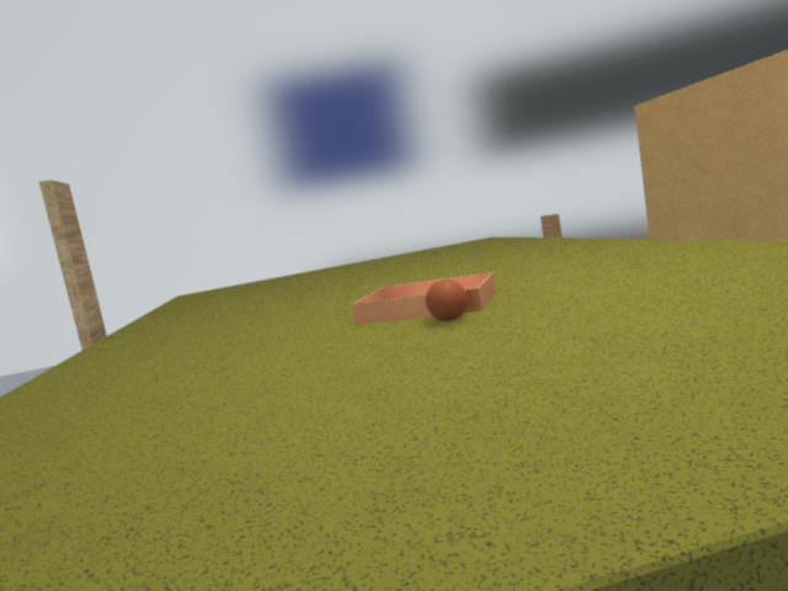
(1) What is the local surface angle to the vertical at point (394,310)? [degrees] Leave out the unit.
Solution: 0
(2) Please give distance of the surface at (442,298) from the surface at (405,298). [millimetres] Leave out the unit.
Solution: 86
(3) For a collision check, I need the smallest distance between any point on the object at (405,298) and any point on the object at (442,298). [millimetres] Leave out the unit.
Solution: 12
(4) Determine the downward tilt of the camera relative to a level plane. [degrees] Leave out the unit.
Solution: 8
